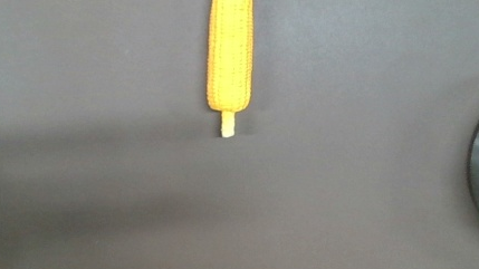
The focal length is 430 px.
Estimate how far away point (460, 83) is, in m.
0.49
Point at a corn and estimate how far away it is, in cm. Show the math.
Position in the image: (230, 15)
Edges: (208, 36), (252, 38)
Apparent size = √((252 − 208)² + (38 − 36)²) = 44 px
True size ≈ 4.7 cm
Distance from the camera = focal length × true size / apparent size = 430 × 4.7 / 44 = 45.9 cm
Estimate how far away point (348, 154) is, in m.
0.52
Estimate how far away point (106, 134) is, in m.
0.52
